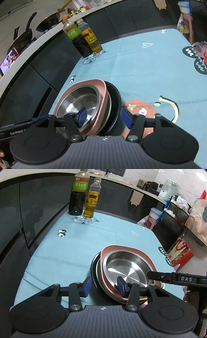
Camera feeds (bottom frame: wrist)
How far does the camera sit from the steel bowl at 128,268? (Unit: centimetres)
20.1 cm
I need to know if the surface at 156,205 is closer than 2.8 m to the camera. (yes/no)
Yes
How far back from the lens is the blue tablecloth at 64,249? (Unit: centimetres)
29.2 cm
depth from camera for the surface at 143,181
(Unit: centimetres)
144.1 cm
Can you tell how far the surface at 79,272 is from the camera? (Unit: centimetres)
25.3 cm
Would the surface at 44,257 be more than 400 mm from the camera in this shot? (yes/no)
No
